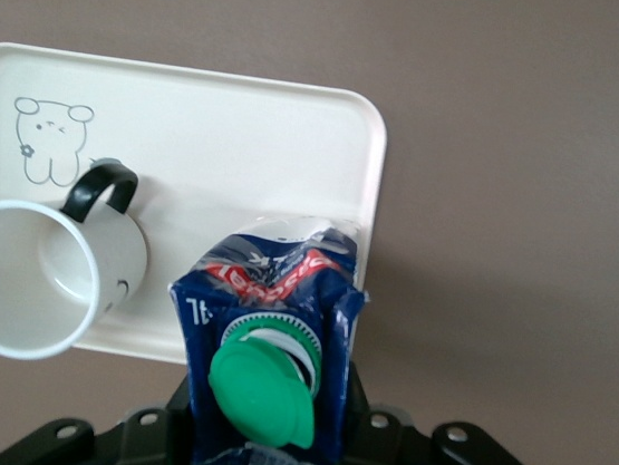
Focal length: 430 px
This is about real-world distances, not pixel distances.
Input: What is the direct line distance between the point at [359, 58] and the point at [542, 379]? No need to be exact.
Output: About 28 cm.
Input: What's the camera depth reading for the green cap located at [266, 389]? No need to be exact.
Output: About 12 cm.
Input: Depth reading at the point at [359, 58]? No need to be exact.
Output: About 31 cm.
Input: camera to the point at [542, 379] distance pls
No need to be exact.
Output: About 34 cm.
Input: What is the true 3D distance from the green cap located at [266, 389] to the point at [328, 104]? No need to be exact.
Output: About 24 cm.
